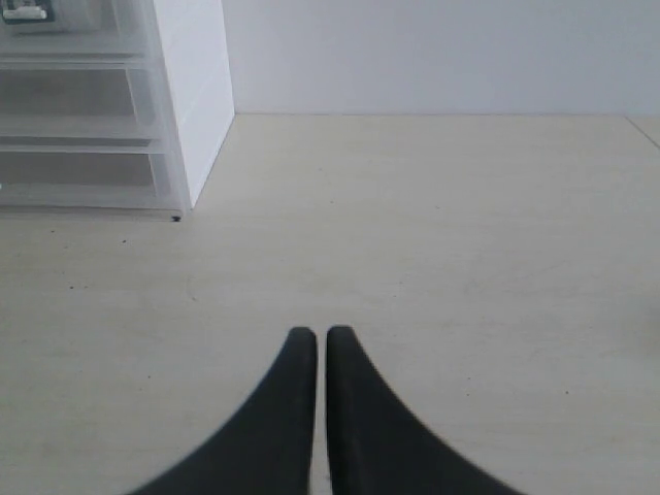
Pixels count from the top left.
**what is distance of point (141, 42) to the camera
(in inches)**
approximately 15.5 in

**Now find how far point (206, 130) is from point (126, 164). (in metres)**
approximately 0.106 m

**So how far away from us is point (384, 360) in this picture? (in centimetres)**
approximately 34.0 cm

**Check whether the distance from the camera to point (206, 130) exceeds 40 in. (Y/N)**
N

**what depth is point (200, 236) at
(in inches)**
approximately 17.9 in

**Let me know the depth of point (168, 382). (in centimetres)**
approximately 32.7 cm

